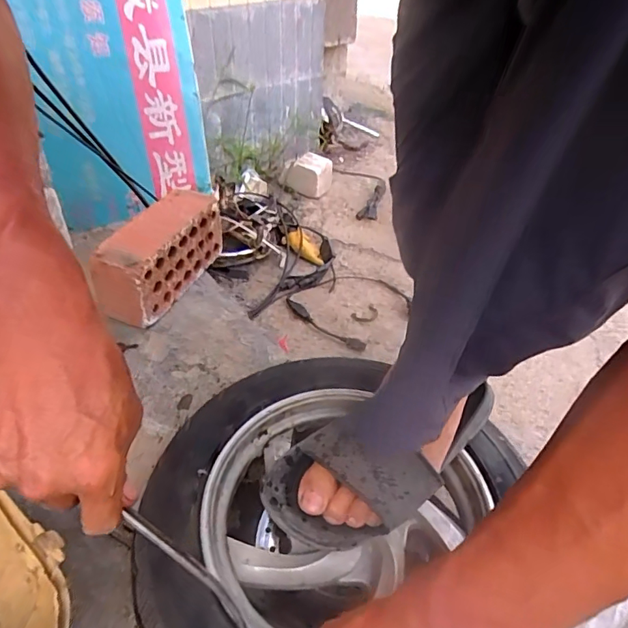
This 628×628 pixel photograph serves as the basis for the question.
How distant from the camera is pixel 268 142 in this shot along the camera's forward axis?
1.90 metres

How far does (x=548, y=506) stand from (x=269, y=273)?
51.19 inches

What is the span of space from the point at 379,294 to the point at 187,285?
0.75 m

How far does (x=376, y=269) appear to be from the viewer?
59.95 inches

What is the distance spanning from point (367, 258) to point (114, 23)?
94.7 cm

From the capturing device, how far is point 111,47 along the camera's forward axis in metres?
0.83

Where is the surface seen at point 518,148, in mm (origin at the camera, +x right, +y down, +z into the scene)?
(87, -71, 210)

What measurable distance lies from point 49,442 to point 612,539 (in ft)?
0.88

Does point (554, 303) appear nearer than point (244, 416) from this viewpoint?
Yes

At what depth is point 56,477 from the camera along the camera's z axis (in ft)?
0.84

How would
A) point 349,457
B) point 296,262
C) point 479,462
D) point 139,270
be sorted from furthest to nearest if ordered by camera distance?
point 296,262 → point 139,270 → point 479,462 → point 349,457

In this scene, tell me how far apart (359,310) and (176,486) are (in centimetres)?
97.5

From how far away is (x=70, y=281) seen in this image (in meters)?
0.27

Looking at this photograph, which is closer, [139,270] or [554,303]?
[554,303]

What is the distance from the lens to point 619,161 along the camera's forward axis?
0.20 m

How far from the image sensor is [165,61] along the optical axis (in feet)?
2.93

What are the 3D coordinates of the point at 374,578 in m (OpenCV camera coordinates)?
(0.053, 0.232, 0.430)

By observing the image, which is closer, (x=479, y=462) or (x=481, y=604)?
(x=481, y=604)

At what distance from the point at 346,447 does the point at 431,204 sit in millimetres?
346

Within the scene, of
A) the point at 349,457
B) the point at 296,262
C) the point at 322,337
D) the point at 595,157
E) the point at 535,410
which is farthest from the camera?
the point at 296,262

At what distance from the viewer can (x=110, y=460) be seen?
0.27 metres

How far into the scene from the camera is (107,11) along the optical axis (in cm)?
81.0

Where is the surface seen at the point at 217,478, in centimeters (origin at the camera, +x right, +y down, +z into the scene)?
(-9.3, 15.9, 47.4)
